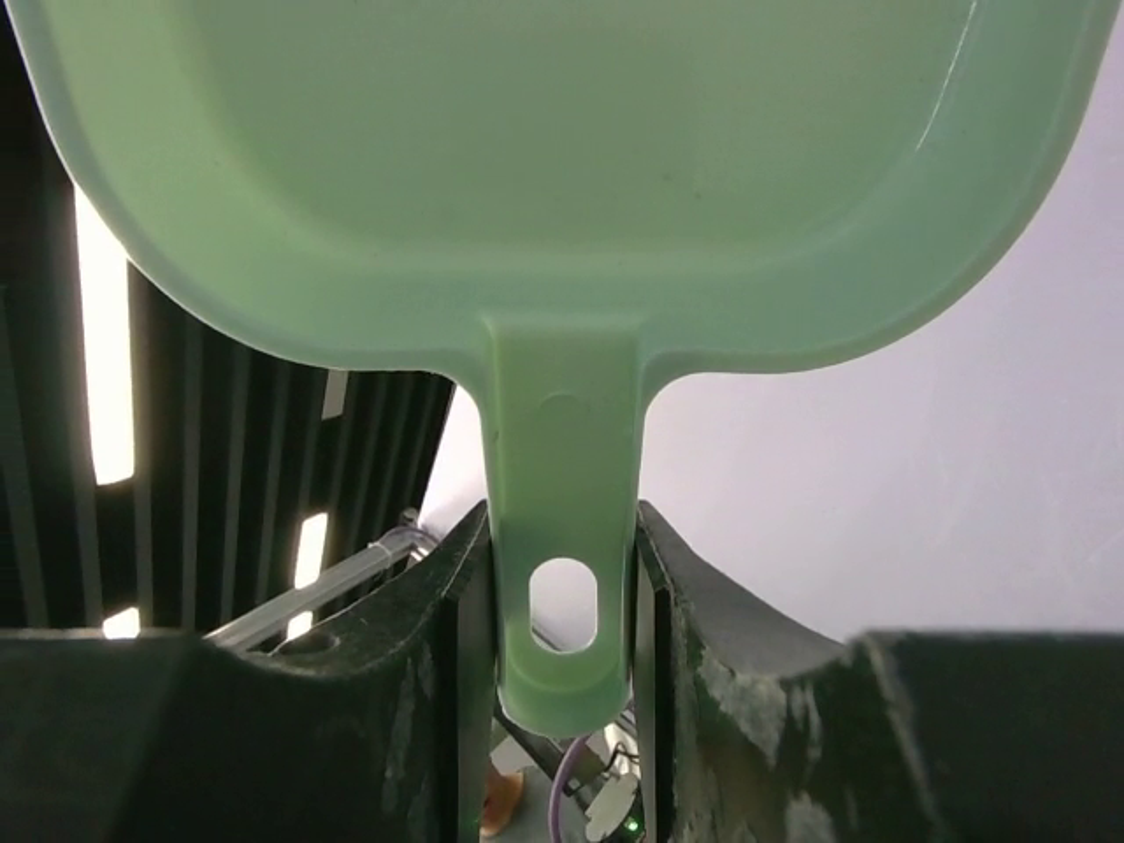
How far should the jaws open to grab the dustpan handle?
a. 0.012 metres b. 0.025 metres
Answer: b.
